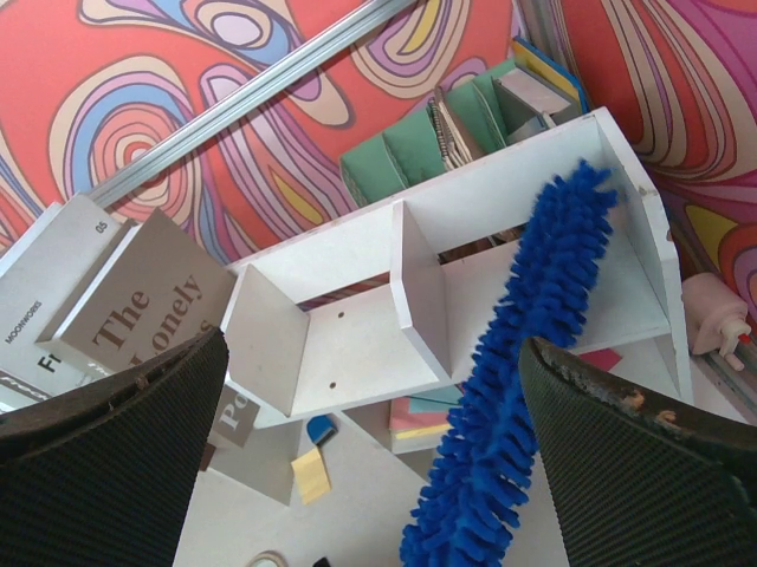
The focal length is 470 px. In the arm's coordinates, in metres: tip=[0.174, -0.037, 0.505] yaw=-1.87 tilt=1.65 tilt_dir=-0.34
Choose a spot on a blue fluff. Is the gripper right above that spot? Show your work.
Blue fluff: pixel (466, 519)
Where the gripper would land: (561, 555)
Offset right in the picture: about -0.041 m
Offset up in the picture: about 0.011 m
Picture right, in the arm's axes = (cos(yaw), sin(yaw)) = (cos(-1.87), sin(-1.87)) = (-0.295, -0.956)
Picture up, in the arm's axes = (-sin(yaw), cos(yaw)) = (0.956, -0.295)
Move = offset right * picture right + offset up * picture up = -0.041 * (-0.295, -0.956) + 0.011 * (0.956, -0.295) = (0.023, 0.036) m
Goal = tip + move = (0.174, -0.037) + (0.023, 0.036) = (0.197, -0.001) m
Distance to move = sqrt(0.023^2 + 0.036^2) = 0.043 m
Lined up (within 0.02 m)? 0.043 >= 0.02, so no
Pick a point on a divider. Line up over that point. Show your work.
Divider: pixel (264, 324)
Where the gripper would land: (561, 555)
Offset right in the picture: about -0.240 m
Offset up in the picture: about 0.239 m
Picture right, in the arm's axes = (cos(yaw), sin(yaw)) = (cos(-1.87), sin(-1.87)) = (-0.295, -0.956)
Picture up, in the arm's axes = (-sin(yaw), cos(yaw)) = (0.956, -0.295)
Move = offset right * picture right + offset up * picture up = -0.240 * (-0.295, -0.956) + 0.239 * (0.956, -0.295) = (0.299, 0.159) m
Goal = tip + move = (0.174, -0.037) + (0.299, 0.159) = (0.473, 0.122) m
Distance to move = sqrt(0.299^2 + 0.159^2) = 0.339 m
Lined up before moving (within 0.02 m)? 0.339 >= 0.02, so no
